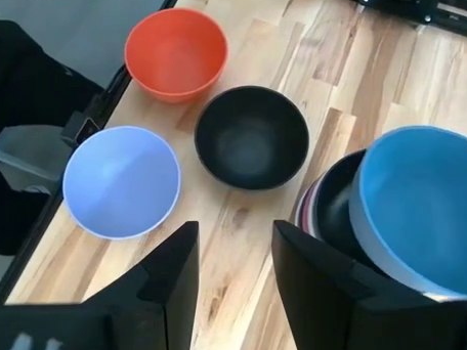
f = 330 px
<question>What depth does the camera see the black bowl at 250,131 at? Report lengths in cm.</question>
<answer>That's 48.9 cm.</answer>
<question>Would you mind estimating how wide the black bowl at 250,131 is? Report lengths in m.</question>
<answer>Just about 0.149 m.</answer>
